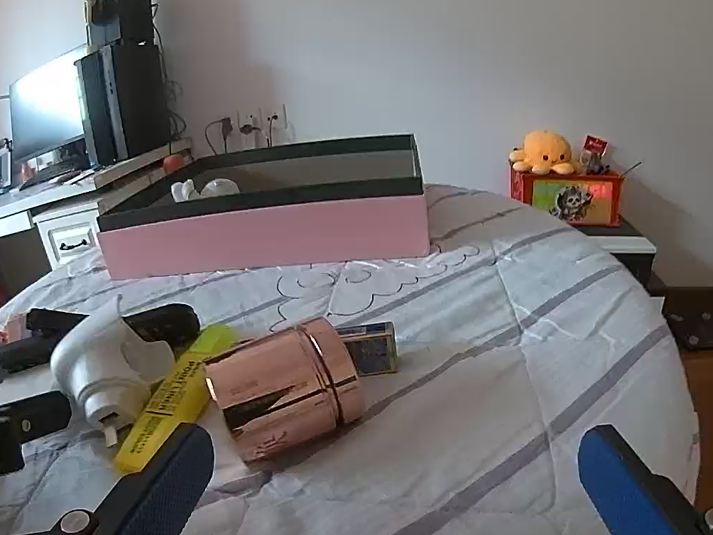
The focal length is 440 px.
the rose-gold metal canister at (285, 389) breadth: 5.0 centimetres
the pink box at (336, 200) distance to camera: 30.2 centimetres
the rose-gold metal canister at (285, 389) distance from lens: 14.9 centimetres
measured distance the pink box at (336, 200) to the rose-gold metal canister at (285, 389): 18.5 centimetres
